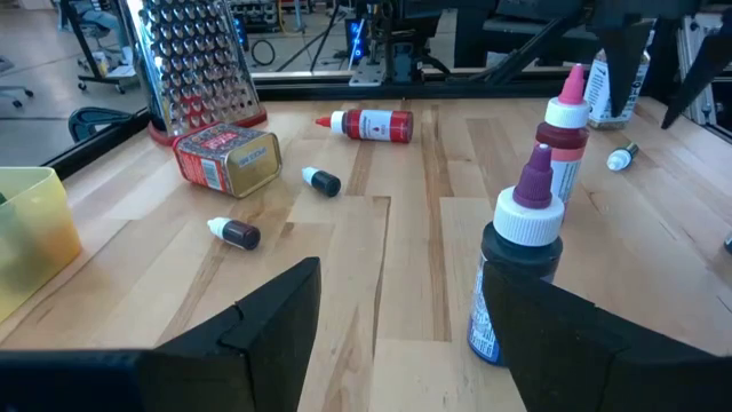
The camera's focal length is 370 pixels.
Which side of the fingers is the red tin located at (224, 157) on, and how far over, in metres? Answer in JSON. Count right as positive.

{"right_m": -0.140}

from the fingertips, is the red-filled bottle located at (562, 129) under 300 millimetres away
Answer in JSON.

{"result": true}

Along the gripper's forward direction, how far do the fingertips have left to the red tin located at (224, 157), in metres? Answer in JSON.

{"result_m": 0.228}

